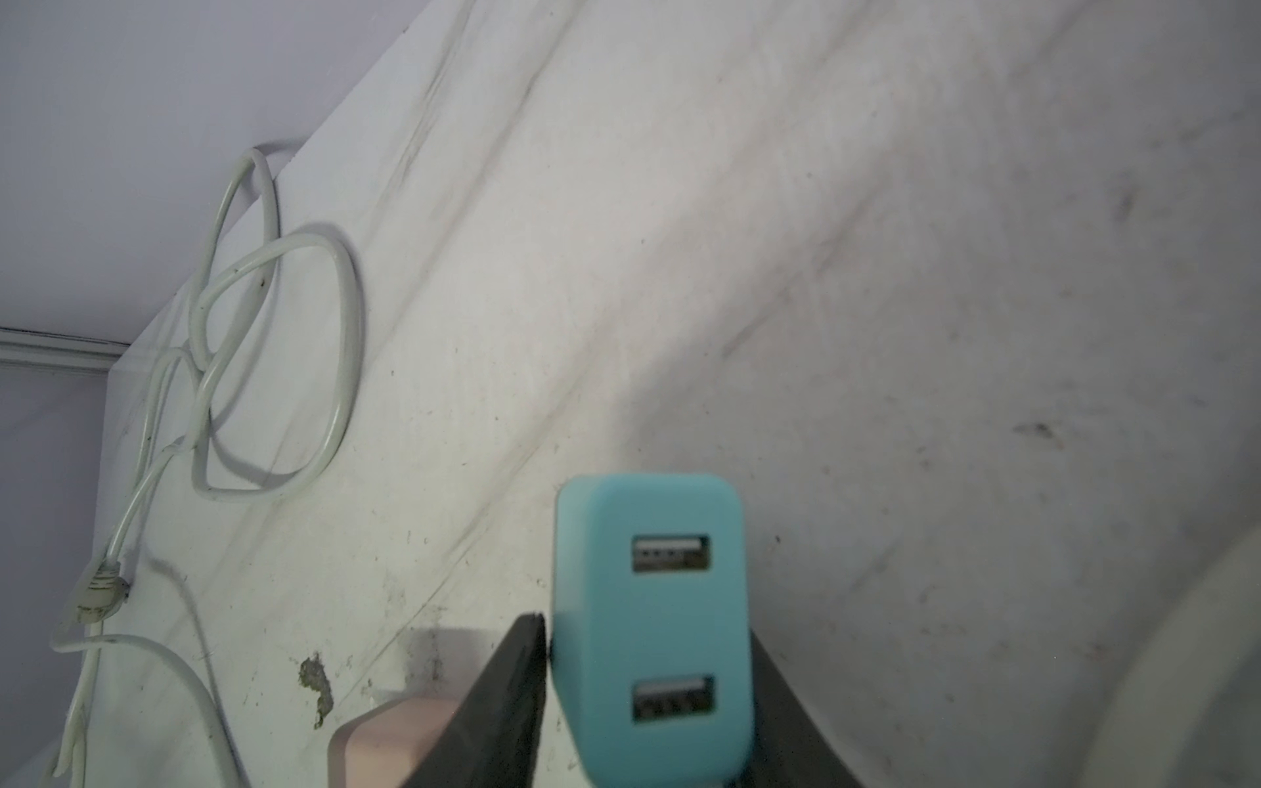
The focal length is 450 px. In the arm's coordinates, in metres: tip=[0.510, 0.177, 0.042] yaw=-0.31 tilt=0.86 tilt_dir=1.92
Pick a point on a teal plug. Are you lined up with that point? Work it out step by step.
Teal plug: at (650, 603)
Spot straight below the gripper: (617, 634)
Error right in the image ≈ 0.023 m
Error up in the image ≈ 0.015 m
Image right, in the arm's axes = (cos(yaw), sin(yaw)) = (cos(-0.31), sin(-0.31)) = (0.952, -0.305)
Image up, in the arm's axes = (-sin(yaw), cos(yaw)) = (0.305, 0.952)
Move = error right × image right + error up × image up = 0.023 × (0.952, -0.305) + 0.015 × (0.305, 0.952) = (0.026, 0.007) m
Goal = tip + move = (0.510, 0.177) + (0.026, 0.007) = (0.536, 0.184) m
Length of the move = √(0.026² + 0.007²) = 0.027 m
Lined up (within 0.02 m)? 0.027 ≥ 0.02, so no
